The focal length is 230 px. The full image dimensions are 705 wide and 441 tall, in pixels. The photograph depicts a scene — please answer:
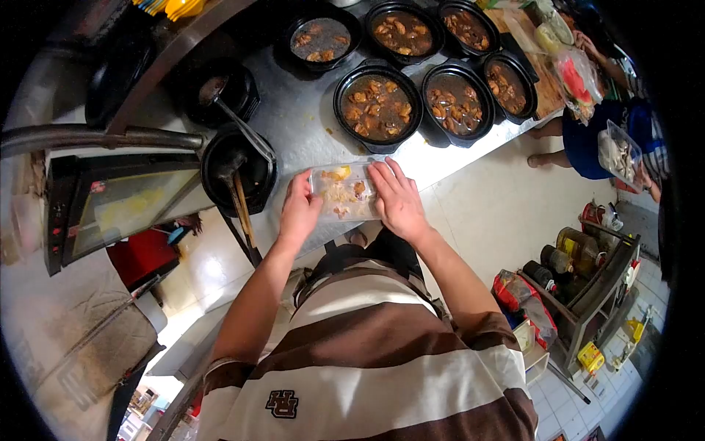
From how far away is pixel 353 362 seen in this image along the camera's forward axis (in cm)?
23.7

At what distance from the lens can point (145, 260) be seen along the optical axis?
1.013 metres

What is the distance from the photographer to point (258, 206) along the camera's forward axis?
1.571 ft

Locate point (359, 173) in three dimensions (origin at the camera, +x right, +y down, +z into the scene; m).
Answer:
(0.052, -0.110, 0.419)

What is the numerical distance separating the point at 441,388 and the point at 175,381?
3.654 ft

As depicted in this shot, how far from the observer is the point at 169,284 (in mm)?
1525

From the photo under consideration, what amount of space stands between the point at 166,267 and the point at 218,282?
429 mm

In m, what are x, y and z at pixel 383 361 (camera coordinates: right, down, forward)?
(0.063, 0.159, 0.238)

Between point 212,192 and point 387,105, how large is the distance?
1.344 feet

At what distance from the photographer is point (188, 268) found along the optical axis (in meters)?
1.482

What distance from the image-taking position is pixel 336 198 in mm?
433

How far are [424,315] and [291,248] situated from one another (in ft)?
0.780

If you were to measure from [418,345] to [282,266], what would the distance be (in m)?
0.240

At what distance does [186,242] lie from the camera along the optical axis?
140.7 cm

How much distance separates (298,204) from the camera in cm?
38.1

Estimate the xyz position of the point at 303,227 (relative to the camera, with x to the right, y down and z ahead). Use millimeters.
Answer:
(-49, -7, 381)

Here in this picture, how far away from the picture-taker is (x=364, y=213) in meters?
0.435
